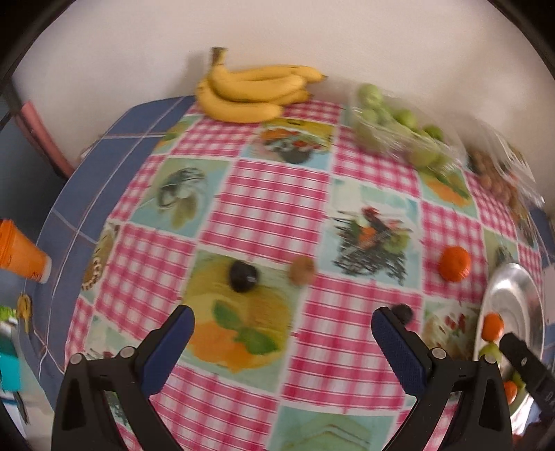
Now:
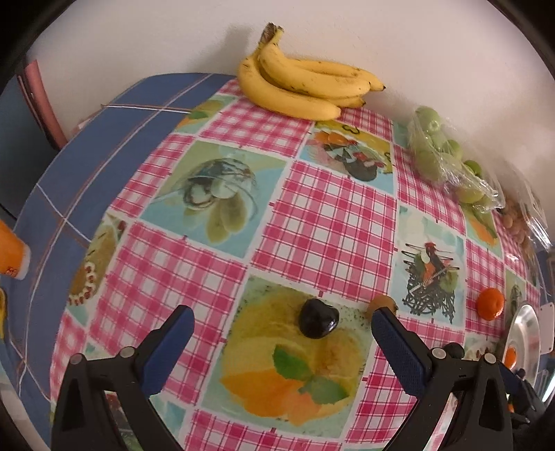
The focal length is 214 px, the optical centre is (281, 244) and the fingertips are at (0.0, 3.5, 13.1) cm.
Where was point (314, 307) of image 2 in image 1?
[238, 267]
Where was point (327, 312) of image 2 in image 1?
[244, 268]
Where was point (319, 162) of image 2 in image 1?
[259, 156]
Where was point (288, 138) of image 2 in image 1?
[235, 142]
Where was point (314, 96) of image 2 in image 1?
[256, 102]
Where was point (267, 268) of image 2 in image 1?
[211, 243]
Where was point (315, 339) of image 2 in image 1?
[245, 296]
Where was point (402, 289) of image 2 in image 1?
[332, 251]
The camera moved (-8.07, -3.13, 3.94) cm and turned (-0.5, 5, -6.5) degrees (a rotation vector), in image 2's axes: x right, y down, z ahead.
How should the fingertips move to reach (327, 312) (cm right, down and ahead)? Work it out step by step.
In image 1: (244, 268)
Lens distortion: small
Without the rotation = (244, 268) rotated by (0.5, -5, 6.5) degrees = (222, 261)
Disparity in x = 222 − 327 = -105 px
Pixels from centre = 222 − 281 = -59 px
Depth = (focal length × move right − pixels from centre × move ahead) / disparity = (214 × (-8.07) − (-59) × 3.94) / (-105) = (-1726.98 − (-232.46)) / (-105) = -1494.52 / (-105) = 14.2 cm
Right of the camera ≈ 3.3 cm
Down from the camera ≈ 4.8 cm
From the fingertips = (right, down, depth) − fingertips = (3.3, 4.8, 14.2) − (0.0, 3.5, 13.1) = (3.3, 1.3, 1.1) cm
Would the fingertips close on that exact spot? maybe
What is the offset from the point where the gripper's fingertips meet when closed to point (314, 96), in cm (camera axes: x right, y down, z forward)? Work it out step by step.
In image 1: (256, 102)
Lens distortion: too large to triangulate
Estimated depth ≈ 23.3 cm
Right of the camera ≈ 4.4 cm
Down from the camera ≈ -19.6 cm
From the fingertips = (right, down, depth) − fingertips = (4.4, -19.6, 23.3) − (0.0, 3.5, 13.1) = (4.4, -23.1, 10.2) cm
Would the fingertips close on that exact spot? no
